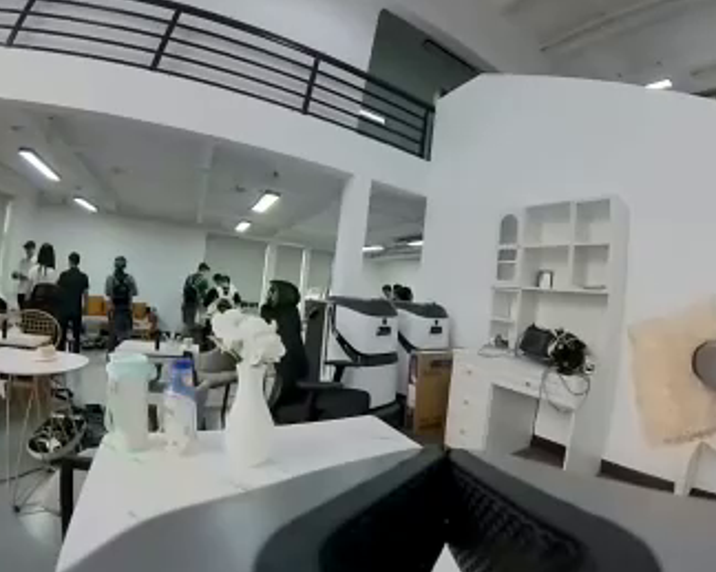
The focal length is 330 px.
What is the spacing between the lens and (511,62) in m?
4.31

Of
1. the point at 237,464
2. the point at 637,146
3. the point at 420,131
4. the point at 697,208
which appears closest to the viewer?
the point at 237,464

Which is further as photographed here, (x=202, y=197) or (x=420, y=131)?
(x=202, y=197)

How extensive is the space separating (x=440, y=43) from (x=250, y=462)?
5.22 meters

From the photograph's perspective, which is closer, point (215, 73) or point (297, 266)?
point (215, 73)

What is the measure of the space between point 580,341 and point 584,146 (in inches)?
61.68

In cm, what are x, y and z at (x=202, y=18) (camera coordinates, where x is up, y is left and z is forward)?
(263.4, 170.2, 281.0)

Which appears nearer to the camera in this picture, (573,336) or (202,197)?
(573,336)

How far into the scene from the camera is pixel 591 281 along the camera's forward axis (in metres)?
1.97

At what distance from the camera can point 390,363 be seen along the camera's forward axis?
2.74 metres

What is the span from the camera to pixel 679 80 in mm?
2804

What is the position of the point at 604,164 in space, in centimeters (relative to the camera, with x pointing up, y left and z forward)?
(93.9, -179.4, 196.4)

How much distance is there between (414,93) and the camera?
4.24 m

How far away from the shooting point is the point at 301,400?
72.42 inches

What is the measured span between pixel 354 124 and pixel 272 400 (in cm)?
318.5

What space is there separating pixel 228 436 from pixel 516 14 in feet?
20.93

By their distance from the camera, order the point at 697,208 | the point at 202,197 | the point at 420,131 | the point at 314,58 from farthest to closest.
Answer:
the point at 202,197, the point at 420,131, the point at 314,58, the point at 697,208

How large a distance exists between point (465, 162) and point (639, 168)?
1.88 metres

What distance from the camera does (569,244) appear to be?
2054 millimetres

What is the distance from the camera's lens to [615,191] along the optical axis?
188.2cm

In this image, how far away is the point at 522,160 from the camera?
265.7 cm

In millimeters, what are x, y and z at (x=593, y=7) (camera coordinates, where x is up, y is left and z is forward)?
(4342, -3292, 3328)

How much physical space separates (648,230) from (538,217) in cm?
90.2
